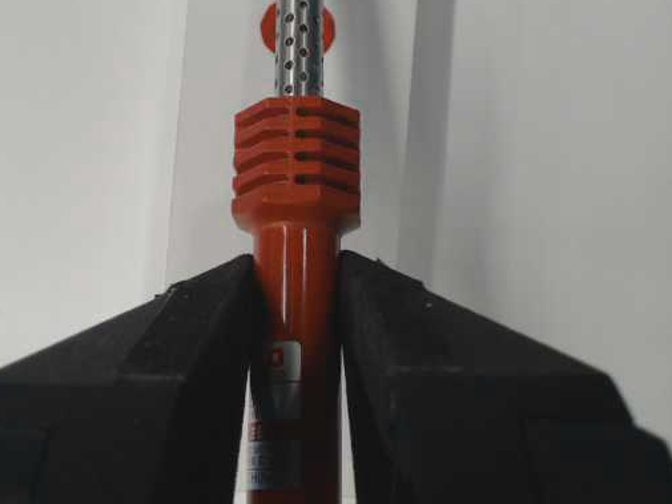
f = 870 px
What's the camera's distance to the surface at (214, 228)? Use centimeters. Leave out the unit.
20.5
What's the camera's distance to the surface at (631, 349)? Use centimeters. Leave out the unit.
23.7
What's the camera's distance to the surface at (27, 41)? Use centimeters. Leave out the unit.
21.8
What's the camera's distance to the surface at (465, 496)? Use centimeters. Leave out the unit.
7.1
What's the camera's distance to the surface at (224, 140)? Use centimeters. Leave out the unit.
20.5
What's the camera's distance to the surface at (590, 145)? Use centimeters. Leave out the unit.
23.7
